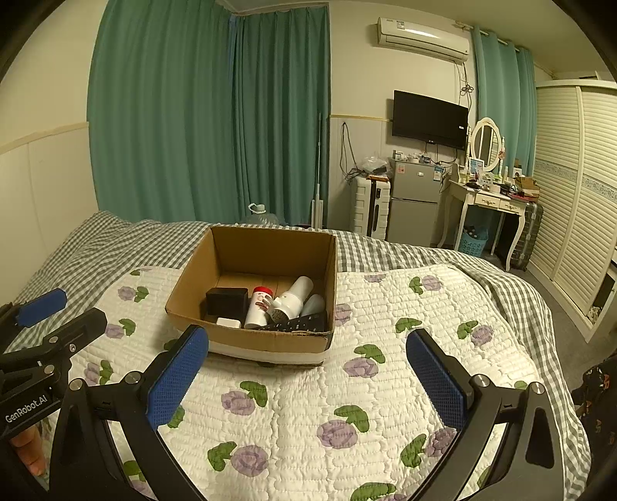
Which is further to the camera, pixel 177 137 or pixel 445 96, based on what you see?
pixel 445 96

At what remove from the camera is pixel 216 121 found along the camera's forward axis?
165.6 centimetres

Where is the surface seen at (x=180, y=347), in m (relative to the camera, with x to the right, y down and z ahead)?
(-0.052, 0.036, 0.082)

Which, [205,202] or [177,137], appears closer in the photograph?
[177,137]

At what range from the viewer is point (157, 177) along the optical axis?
1.16 meters

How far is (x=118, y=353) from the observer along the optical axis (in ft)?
0.83

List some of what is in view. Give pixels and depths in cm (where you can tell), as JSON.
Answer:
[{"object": "water jug", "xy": [262, 216]}, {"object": "white dressing table", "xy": [486, 200], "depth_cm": 147.3}, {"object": "red cap", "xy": [263, 290], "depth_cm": 38.6}, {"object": "open cardboard box", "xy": [255, 339], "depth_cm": 26.5}, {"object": "small fridge", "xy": [415, 208], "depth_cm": 172.0}, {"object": "louvred wardrobe", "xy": [579, 193]}]

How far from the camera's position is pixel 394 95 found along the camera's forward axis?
1569 mm

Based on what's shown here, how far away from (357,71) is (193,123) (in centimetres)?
145.7

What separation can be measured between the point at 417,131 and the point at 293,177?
122.7 centimetres

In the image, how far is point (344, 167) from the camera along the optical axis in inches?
79.95

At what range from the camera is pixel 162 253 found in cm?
50.2

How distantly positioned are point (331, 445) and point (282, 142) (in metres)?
2.26

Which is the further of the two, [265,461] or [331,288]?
[331,288]

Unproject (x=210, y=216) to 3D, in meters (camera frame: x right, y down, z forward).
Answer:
(-0.801, -0.347, 1.804)

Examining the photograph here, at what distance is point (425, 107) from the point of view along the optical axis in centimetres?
155.9

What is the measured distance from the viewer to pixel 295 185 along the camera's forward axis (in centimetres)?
221.1

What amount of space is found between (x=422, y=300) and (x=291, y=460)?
0.34m
